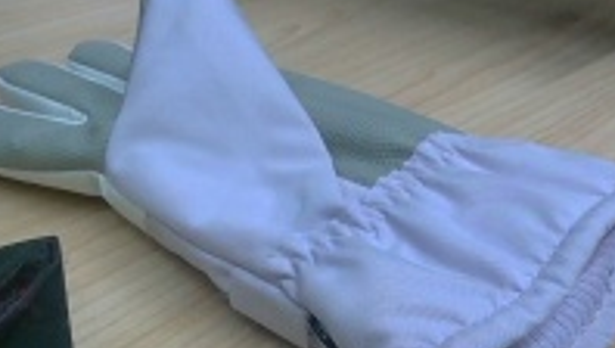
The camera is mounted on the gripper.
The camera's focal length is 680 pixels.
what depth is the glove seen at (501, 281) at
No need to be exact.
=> The camera depth at the glove seen at (501, 281) is 15 cm.
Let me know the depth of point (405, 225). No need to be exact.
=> In camera coordinates, point (405, 225) has a depth of 17 cm.
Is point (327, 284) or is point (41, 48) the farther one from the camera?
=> Between point (327, 284) and point (41, 48), the one lying at greater depth is point (41, 48).
